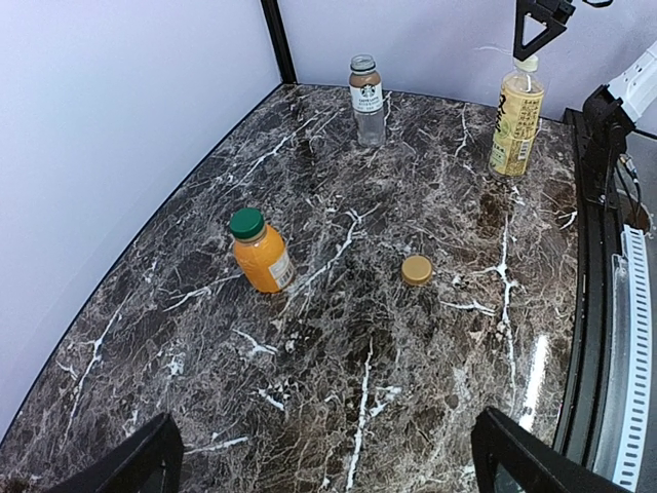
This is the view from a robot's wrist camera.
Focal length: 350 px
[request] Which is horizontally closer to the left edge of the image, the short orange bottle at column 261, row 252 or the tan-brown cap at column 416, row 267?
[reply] the short orange bottle
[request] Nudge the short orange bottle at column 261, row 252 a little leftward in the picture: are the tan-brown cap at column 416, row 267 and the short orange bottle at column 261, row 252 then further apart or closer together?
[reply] further apart
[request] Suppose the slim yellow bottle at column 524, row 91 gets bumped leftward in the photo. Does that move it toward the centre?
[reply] yes
